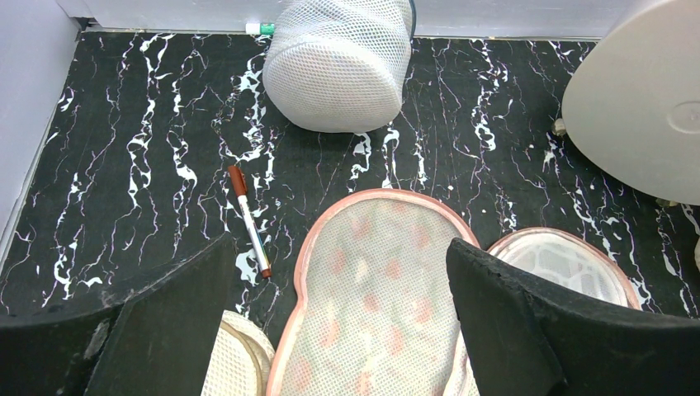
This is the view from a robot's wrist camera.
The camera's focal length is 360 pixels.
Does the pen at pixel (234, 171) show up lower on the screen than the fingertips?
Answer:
no
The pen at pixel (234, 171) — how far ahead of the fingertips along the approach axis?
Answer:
9 inches
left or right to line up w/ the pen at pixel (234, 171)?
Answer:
left
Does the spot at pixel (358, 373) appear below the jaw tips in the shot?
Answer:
yes
